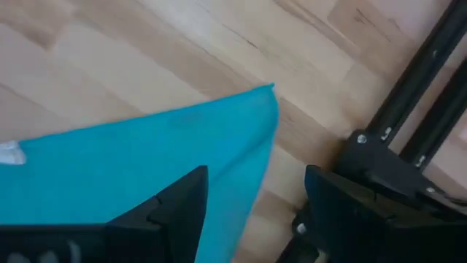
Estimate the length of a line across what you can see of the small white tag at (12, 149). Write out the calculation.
True size ≈ 2.0 cm
Opposite edges: (12, 141), (12, 164)
Size in pixels = 164 − 141 = 23 px
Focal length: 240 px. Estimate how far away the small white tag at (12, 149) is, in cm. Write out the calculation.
Distance from the camera = focal length × true size / size in pixels = 240 × 2.0 / 23 = 20.9 cm
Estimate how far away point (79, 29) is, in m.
0.20
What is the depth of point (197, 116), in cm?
22.4
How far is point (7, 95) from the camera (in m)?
0.20
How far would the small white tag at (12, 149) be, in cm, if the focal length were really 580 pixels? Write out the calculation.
Distance from the camera = focal length × true size / size in pixels = 580 × 2.0 / 23 = 50.4 cm
